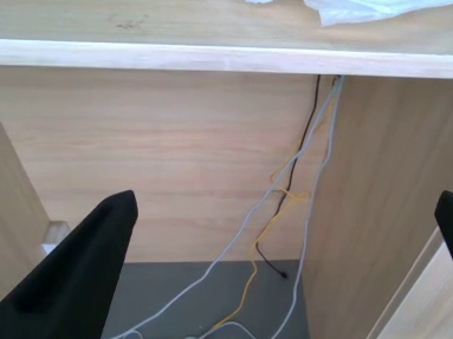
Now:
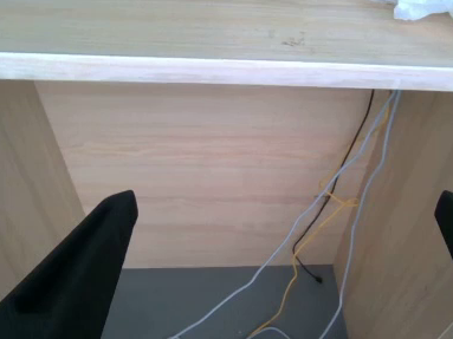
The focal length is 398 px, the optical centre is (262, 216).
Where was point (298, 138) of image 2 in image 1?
[249, 132]
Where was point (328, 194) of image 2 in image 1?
[280, 188]
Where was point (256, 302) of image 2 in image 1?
[218, 297]
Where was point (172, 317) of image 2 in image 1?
[133, 311]
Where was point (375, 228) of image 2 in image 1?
[327, 222]
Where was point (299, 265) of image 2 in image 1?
[263, 260]
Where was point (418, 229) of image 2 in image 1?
[357, 222]
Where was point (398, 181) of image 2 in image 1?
[343, 174]
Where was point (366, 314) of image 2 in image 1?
[321, 309]
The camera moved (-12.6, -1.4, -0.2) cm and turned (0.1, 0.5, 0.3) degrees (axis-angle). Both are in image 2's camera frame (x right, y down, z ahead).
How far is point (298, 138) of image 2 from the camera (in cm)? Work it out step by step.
In image 1: (249, 132)
Lens distortion: small
Without the rotation = (249, 132) rotated by (-0.1, -0.5, -0.3) degrees = (245, 133)
Disparity in x = 245 - 298 = -53 px
Pixels from centre = 245 - 262 = -17 px
Depth = (focal length × move right - pixels from centre × move ahead) / disparity = (398 × (-12.6) - (-17) × (-0.2)) / (-53) = (-5014.8 - 3.4) / (-53) = -5018.2 / (-53) = 94.7 cm
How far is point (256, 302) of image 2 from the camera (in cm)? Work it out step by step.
In image 1: (218, 297)
Lens distortion: small
Without the rotation = (218, 297) rotated by (-0.1, -0.5, -0.3) degrees = (215, 298)
Disparity in x = 215 - 256 = -41 px
Pixels from centre = 215 - 262 = -47 px
Depth = (focal length × move right - pixels from centre × move ahead) / disparity = (398 × (-12.6) - (-47) × (-0.2)) / (-41) = (-5014.8 - 9.4) / (-41) = -5024.2 / (-41) = 122.5 cm
